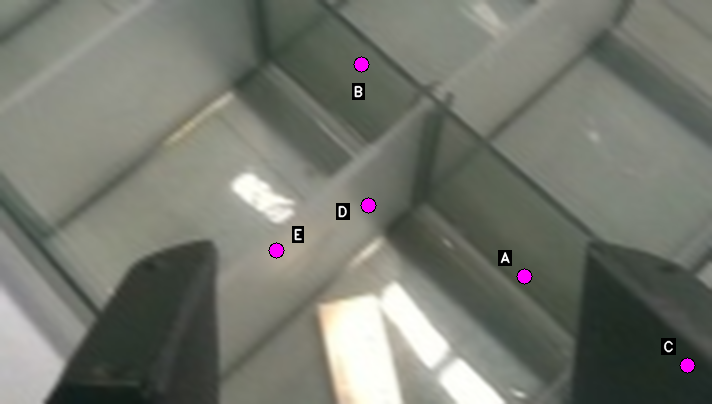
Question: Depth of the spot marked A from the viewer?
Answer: About 6.1 inches

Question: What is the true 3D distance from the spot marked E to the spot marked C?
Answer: About 2.7 inches

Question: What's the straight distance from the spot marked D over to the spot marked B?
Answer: About 1.0 inches

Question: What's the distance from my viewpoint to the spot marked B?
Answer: About 5.8 inches

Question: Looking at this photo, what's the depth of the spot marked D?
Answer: About 5.8 inches

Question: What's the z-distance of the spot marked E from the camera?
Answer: About 5.0 inches

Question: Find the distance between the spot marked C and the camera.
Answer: About 2.9 inches

